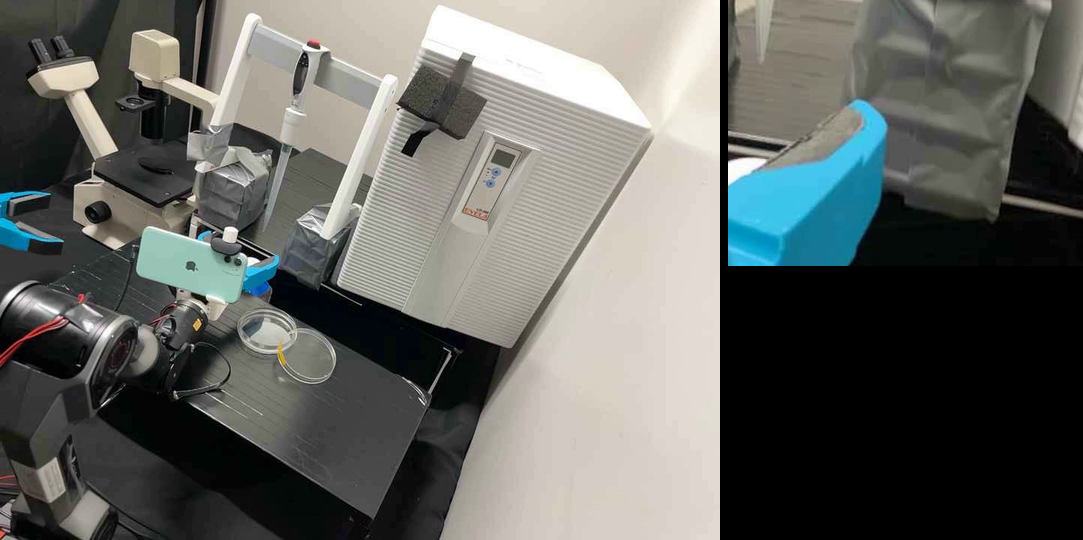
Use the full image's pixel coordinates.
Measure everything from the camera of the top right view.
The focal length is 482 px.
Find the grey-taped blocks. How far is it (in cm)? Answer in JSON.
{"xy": [948, 96], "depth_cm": 23.9}
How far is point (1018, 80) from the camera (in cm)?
22.9
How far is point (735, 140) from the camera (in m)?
0.309
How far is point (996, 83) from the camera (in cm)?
23.1
